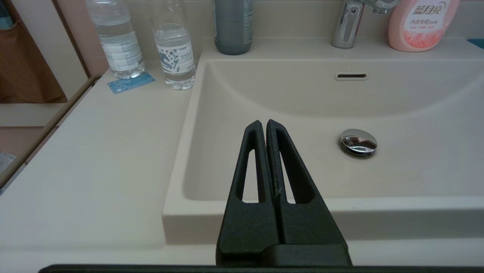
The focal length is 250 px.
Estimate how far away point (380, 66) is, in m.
0.474
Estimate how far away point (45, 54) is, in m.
0.555
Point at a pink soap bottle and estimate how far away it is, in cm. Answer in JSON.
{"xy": [422, 17], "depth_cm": 44.8}
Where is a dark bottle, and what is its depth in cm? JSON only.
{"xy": [236, 13], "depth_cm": 42.7}
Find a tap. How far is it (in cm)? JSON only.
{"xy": [350, 29], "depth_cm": 47.9}
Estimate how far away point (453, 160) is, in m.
0.417
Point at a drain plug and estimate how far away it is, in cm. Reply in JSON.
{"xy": [358, 144], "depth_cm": 44.8}
